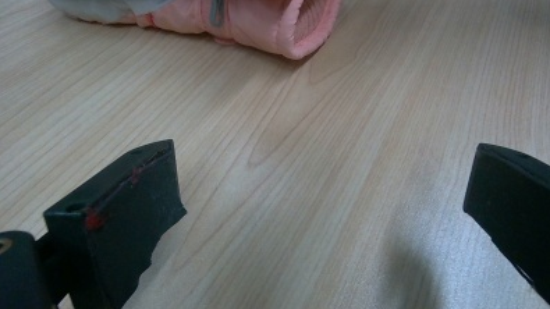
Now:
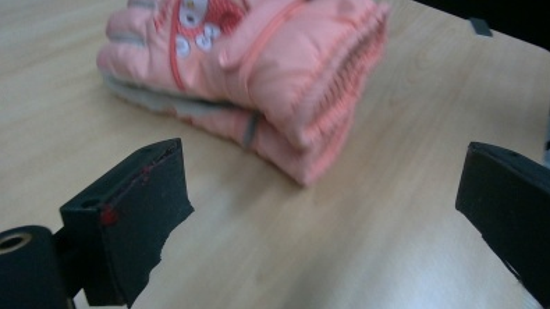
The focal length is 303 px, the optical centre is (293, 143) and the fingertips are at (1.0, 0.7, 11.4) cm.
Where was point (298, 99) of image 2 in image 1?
out of view
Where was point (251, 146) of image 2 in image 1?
[224, 29]
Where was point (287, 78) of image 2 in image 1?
out of view
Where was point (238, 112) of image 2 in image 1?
out of view
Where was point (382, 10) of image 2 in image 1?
out of view
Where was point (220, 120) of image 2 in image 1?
[183, 4]
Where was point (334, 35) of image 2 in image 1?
out of view
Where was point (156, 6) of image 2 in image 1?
out of view
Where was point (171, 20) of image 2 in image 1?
out of view
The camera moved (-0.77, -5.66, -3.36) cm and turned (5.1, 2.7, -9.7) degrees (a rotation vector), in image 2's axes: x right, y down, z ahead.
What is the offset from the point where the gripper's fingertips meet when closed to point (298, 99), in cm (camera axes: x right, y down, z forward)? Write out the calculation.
In image 1: out of view, so can't triangulate
Depth ≈ 16.1 cm
Right of the camera = (x - centre x) · depth / focal length = (298 - 293) · 16.1 / 303 = 0.3 cm
Down from the camera = (y - centre y) · depth / focal length = (99 - 143) · 16.1 / 303 = -2.3 cm
From the fingertips = (right, down, depth) - fingertips = (0.3, -2.3, 16.1) - (1.0, 0.7, 11.4) = (-0.7, -3.0, 4.7) cm
If I closed now, would that point be between the fingertips? no
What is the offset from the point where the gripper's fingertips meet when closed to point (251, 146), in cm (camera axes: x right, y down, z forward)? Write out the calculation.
In image 1: (224, 29)
Lens distortion: small
With the camera's turn undone = (224, 29) rotated by (-5.1, -2.7, 9.7) degrees = (229, 47)
Shift in y = 47 - 146 = -99 px
Pixels from centre = 47 - 143 = -96 px
Depth = (focal length · move down - pixels from centre · move ahead) / shift = (303 · (-5.66) - (-96) · (-3.36)) / (-99) = (-1714.98 - 322.56) / (-99) = -2037.54 / (-99) = 20.6 cm
Right of the camera = (x - centre x) · depth / focal length = (251 - 293) · 20.6 / 303 = -2.9 cm
Down from the camera = (y - centre y) · depth / focal length = (146 - 143) · 20.6 / 303 = 0.2 cm
From the fingertips = (right, down, depth) - fingertips = (-2.9, 0.2, 20.6) - (1.0, 0.7, 11.4) = (-3.9, -0.5, 9.2) cm
If I closed now, would that point be between the fingertips? no
